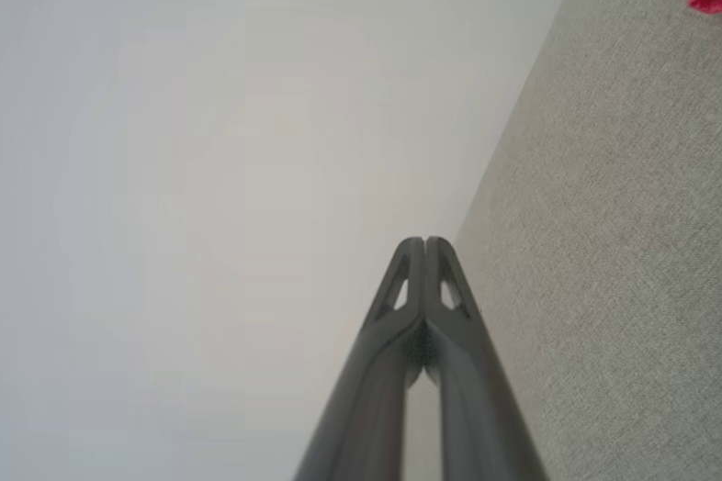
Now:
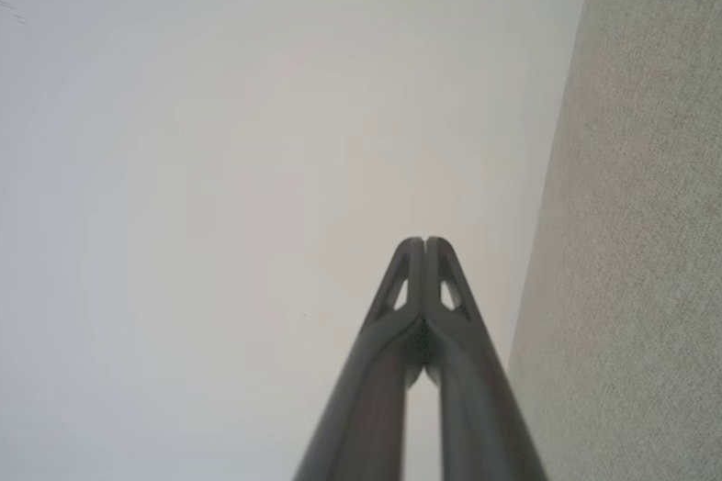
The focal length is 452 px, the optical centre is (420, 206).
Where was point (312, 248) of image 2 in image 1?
[230, 208]
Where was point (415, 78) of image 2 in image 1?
[373, 63]
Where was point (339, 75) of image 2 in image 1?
[297, 40]
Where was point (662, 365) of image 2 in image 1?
[553, 369]
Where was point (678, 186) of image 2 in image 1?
[599, 215]
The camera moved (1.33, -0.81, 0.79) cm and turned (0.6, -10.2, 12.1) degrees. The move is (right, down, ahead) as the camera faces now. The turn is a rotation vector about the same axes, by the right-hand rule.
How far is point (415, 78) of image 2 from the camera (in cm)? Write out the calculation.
In image 1: (373, 63)
Lens distortion: small
Without the rotation = (373, 63) rotated by (-0.6, 10.2, -12.1) degrees = (425, 74)
Disparity in x = 425 - 415 = 10 px
Pixels from centre = 425 - 420 = 5 px
Depth = (focal length · move right - pixels from centre · move ahead) / disparity = (452 · 1.33 - 5 · 0.79) / 10 = (601.16 - 3.95) / 10 = 597.21 / 10 = 59.7 cm
